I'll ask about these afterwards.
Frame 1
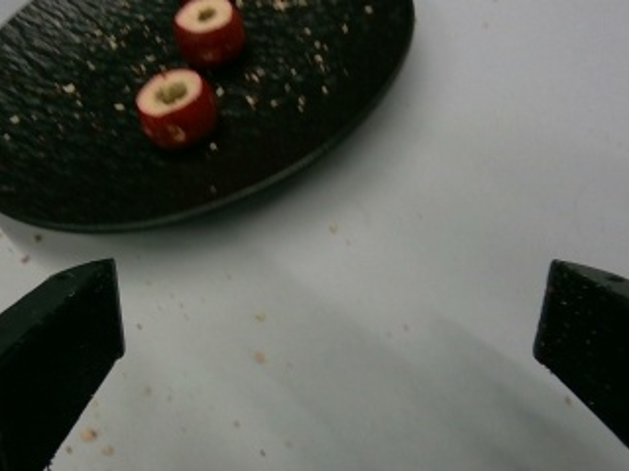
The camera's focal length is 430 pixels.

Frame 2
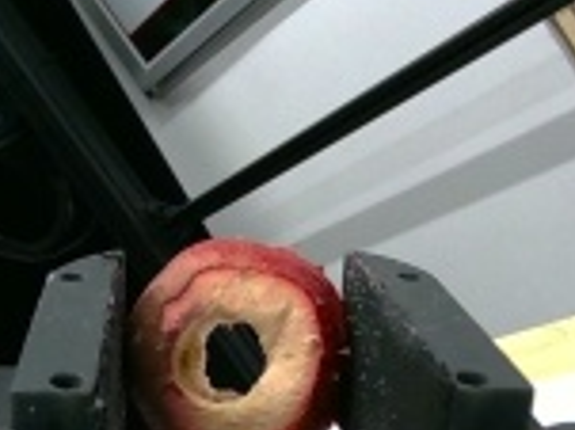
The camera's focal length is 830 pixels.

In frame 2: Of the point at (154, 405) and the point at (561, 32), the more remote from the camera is the point at (561, 32).
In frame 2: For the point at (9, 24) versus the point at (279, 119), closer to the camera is the point at (9, 24).
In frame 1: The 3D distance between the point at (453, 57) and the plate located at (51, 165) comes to 17.3 centimetres.
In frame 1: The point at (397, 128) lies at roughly 17.1 centimetres from the camera.
